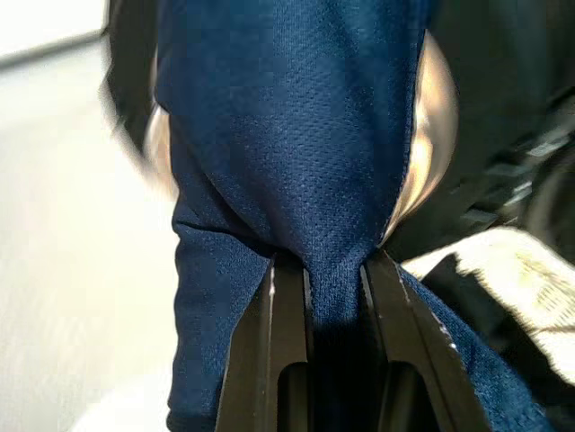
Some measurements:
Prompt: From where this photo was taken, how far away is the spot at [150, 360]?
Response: Roughly 66.0 centimetres.

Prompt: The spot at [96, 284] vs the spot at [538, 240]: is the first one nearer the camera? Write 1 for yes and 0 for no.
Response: 0

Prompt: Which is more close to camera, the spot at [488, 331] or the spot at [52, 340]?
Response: The spot at [488, 331].

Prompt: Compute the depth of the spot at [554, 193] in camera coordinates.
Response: Roughly 34.5 centimetres.

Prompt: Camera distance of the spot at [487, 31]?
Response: Roughly 23.7 centimetres.

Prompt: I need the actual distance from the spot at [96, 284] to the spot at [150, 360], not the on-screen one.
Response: Roughly 22.4 centimetres.

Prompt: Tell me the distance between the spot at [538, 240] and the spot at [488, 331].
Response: Roughly 14.2 centimetres.

